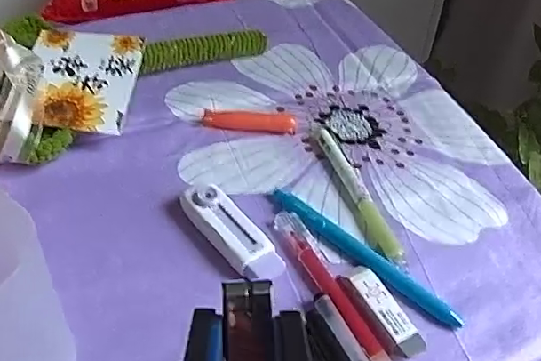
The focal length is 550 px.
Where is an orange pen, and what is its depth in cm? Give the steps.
Location: (251, 122)
Endpoints: (199, 121), (299, 122)
Size in the image = sqrt((299 - 199)^2 + (122 - 121)^2) = 100 px
Actual size ≈ 7.3 cm
Depth = focal length * actual size / size in the image = 550 * 7.3 / 100 = 40.1 cm
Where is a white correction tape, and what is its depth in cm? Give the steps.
Location: (231, 230)
Endpoints: (189, 187), (275, 278)
Size in the image = sqrt((275 - 189)^2 + (278 - 187)^2) = 125 px
Actual size ≈ 7.4 cm
Depth = focal length * actual size / size in the image = 550 * 7.4 / 125 = 32.6 cm
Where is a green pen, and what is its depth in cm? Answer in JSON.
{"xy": [360, 193], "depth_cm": 34.8}
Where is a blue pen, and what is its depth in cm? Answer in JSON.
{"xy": [367, 257], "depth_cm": 31.2}
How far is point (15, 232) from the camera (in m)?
0.202
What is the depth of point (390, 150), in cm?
39.2
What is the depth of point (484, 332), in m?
0.286
